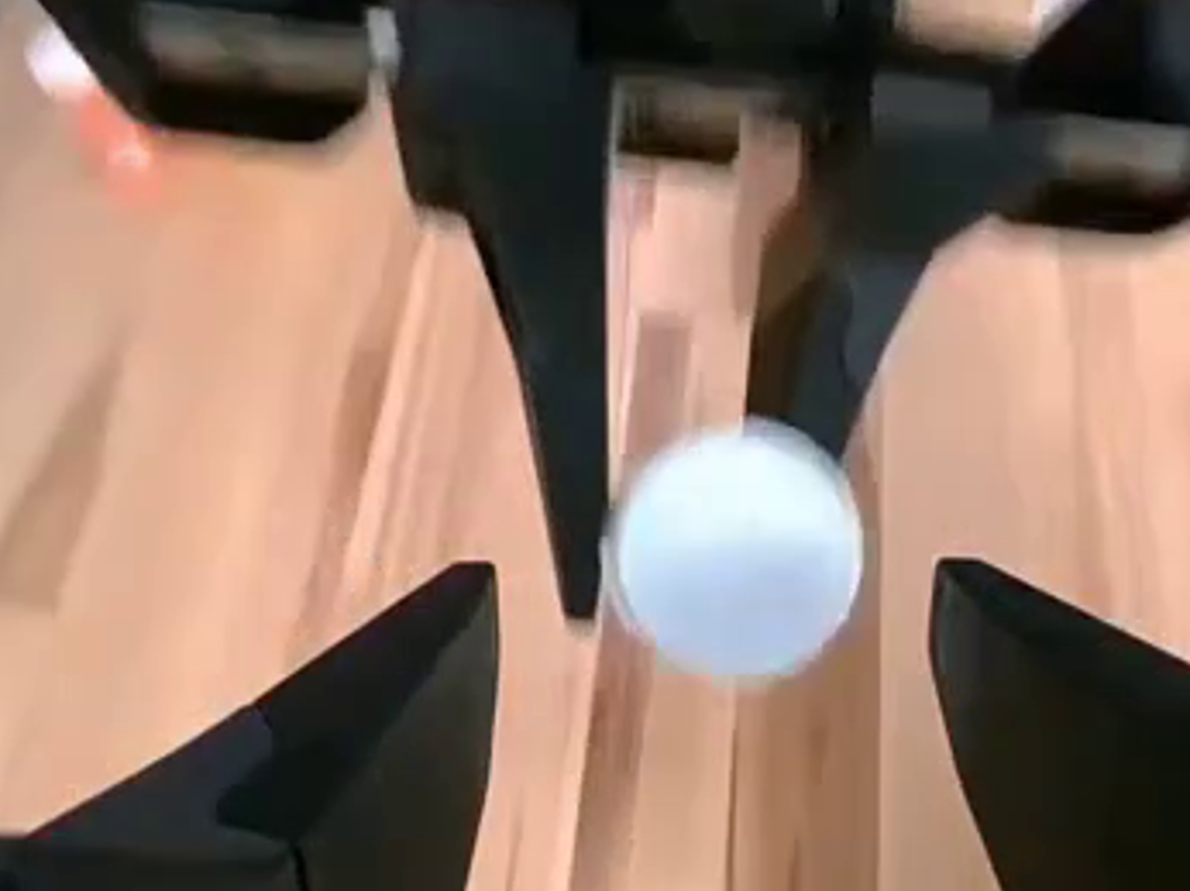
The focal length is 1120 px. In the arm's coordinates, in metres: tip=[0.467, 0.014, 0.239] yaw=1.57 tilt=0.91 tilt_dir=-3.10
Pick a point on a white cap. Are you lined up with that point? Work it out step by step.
White cap: at (734, 534)
Spot straight below the gripper: (727, 645)
Error right in the picture ≈ 0.001 m
Error up in the picture ≈ 0.011 m
Picture right, in the arm's axes = (cos(yaw), sin(yaw)) = (cos(1.57), sin(1.57)) = (0.001, 1.000)
Picture up, in the arm's axes = (-sin(yaw), cos(yaw)) = (-1.000, 0.001)
Move = error right · picture right + error up · picture up = 0.001 · (0.001, 1.000) + 0.011 · (-1.000, 0.001) = (-0.011, 0.001) m
Target = tip + move = (0.467, 0.014) + (-0.011, 0.001) = (0.456, 0.015) m
Length of the move = √((-0.011)² + 0.001²) = 0.011 m
Lined up (within 0.02 m)? 0.011 < 0.02, so yes
